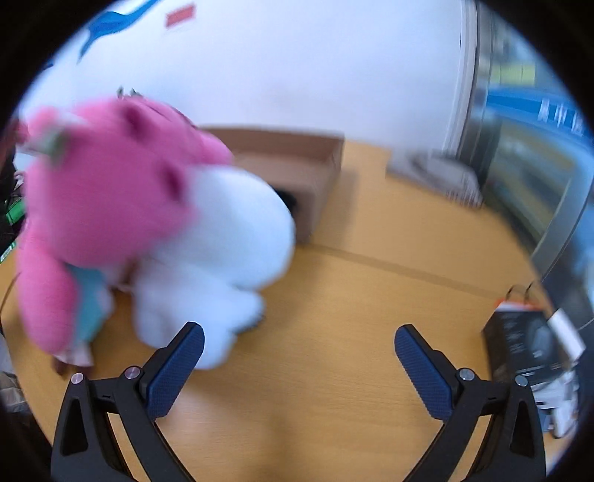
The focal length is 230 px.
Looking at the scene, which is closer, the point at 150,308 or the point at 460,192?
the point at 150,308

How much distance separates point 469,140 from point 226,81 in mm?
1142

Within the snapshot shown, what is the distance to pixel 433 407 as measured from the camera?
0.06 metres

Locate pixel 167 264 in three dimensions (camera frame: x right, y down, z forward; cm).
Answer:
(-9.9, 0.6, 15.2)

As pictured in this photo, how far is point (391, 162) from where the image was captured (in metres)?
0.57

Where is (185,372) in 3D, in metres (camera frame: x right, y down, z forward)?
(-0.051, 0.052, 0.084)

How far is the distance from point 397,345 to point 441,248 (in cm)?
30.3

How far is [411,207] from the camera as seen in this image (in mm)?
438

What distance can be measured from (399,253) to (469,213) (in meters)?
0.35

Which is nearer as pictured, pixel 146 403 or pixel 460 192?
pixel 146 403

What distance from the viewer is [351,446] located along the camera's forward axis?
0.421ft

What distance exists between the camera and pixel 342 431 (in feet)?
0.46

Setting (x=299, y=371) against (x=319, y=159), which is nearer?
(x=299, y=371)

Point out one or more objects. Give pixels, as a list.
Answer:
- black product box (527, 344)

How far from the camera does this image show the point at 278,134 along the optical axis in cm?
53.2

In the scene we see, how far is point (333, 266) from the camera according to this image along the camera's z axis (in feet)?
0.93

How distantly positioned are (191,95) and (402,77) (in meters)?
1.04

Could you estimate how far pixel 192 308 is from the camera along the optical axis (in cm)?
15.6
